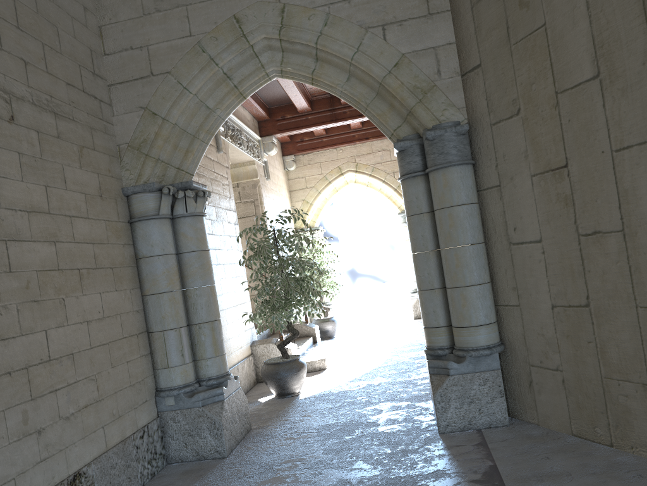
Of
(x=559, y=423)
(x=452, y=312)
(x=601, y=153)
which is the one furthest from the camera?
(x=452, y=312)

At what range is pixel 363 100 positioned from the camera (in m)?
3.43

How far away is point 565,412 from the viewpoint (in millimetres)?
2912

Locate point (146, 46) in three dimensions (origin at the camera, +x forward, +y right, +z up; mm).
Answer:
(3453, -1093, 1371)

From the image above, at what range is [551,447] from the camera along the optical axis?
2777 millimetres

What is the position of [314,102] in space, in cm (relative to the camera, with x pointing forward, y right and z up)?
(752, -12, 224)

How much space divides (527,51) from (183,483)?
2904mm

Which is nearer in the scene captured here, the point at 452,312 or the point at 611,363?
the point at 611,363

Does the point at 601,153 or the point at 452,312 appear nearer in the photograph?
the point at 601,153

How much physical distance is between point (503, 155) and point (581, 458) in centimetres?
159

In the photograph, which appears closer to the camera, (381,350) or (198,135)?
(198,135)

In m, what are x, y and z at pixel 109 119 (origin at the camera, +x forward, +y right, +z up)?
(3.45, -1.32, 0.92)

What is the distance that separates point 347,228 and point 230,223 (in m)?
5.55

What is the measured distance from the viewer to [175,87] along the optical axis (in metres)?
3.43

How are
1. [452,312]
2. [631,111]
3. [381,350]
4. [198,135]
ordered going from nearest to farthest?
[631,111] → [452,312] → [198,135] → [381,350]

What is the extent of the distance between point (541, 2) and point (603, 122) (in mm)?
690

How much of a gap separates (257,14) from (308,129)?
14.0 feet

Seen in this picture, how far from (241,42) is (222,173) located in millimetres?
2354

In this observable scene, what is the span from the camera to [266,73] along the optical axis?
11.6ft

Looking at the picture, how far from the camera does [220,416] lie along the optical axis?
11.3ft

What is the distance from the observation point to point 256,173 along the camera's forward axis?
23.6 feet

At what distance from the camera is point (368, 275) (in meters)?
11.0

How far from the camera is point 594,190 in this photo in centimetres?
254
